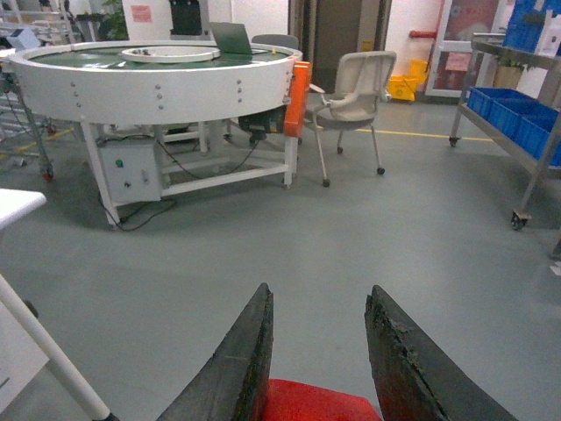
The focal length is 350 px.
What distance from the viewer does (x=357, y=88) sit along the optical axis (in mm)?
2201

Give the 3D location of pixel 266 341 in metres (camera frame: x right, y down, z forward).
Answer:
(-0.004, 0.030, 0.087)

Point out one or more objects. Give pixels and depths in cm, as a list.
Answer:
- shelf (515, 146): 212.3 cm
- red block (306, 403): 8.8 cm

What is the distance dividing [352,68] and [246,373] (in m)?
2.289

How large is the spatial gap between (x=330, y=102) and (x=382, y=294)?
228.4 cm

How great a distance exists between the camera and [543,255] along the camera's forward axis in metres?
1.828

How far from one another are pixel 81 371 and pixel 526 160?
2.382 metres

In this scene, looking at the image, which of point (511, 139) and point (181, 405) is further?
point (511, 139)

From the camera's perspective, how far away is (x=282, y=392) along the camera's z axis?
0.293 ft

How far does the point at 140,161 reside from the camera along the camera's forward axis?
5.865ft

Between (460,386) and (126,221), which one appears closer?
(460,386)

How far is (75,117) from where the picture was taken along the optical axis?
1638 millimetres

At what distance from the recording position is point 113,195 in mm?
1845

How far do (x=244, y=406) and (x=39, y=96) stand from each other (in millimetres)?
2073

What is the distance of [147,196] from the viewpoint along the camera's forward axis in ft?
6.183

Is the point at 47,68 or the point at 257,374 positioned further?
the point at 47,68

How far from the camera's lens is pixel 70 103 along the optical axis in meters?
1.609

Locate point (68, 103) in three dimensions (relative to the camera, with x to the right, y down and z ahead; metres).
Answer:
(-0.990, -0.536, 1.615)
